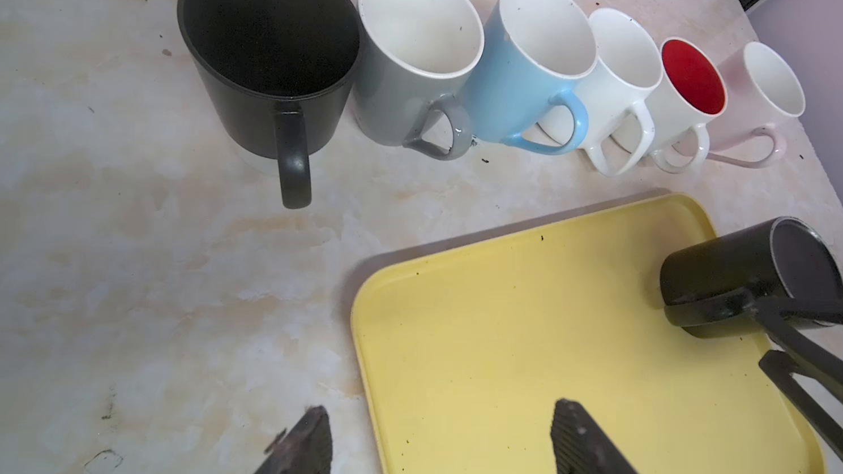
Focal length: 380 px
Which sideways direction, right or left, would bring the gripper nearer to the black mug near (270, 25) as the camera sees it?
Left.
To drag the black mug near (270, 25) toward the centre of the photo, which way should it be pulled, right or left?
Right.
